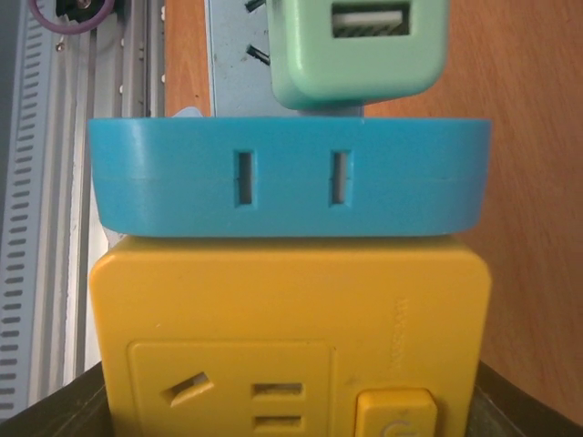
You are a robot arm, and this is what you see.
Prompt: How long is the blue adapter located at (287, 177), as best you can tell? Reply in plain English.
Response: I'd say 0.058 meters.

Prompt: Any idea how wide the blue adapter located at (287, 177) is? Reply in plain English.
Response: Probably around 0.016 meters.

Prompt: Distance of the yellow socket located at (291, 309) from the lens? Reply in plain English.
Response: About 0.054 meters from the camera.

